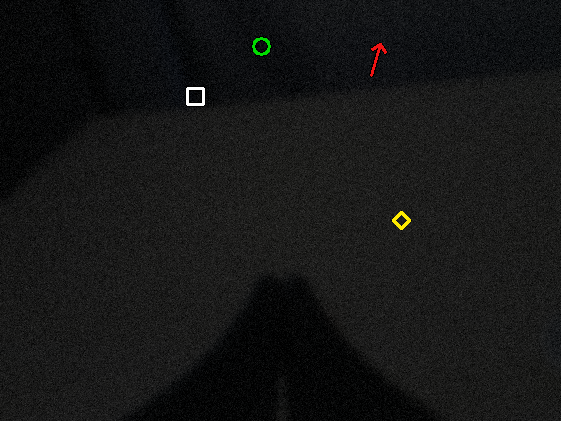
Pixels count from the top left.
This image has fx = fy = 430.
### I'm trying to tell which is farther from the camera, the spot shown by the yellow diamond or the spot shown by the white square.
The spot shown by the white square

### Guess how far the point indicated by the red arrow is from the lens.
About 29.8 inches

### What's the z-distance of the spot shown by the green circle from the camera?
About 32.8 inches

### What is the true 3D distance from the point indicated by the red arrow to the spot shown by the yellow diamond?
About 18.3 inches

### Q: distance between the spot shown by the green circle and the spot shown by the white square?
About 10.6 inches

